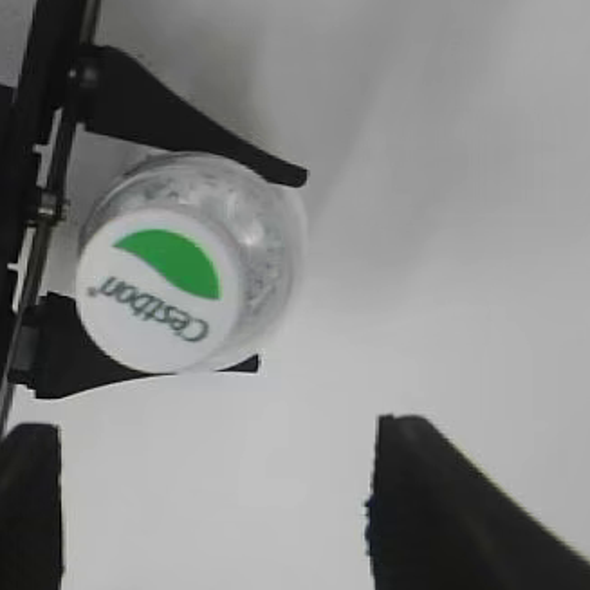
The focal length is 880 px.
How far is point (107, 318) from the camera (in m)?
0.16
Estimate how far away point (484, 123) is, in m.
0.32
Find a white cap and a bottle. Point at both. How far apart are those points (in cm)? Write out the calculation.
White cap: pixel (161, 275), depth ≈ 16.2 cm
Bottle: pixel (193, 242), depth ≈ 16.1 cm
Offset in the image plane ≈ 0.8 cm
Depth offset = 16.2 - 16.1 = 0.1 cm
Total distance = √(offset in the image plane² + depth offset²) = √(0.8² + 0.1²) = 0.8 cm
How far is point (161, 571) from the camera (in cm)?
35.0
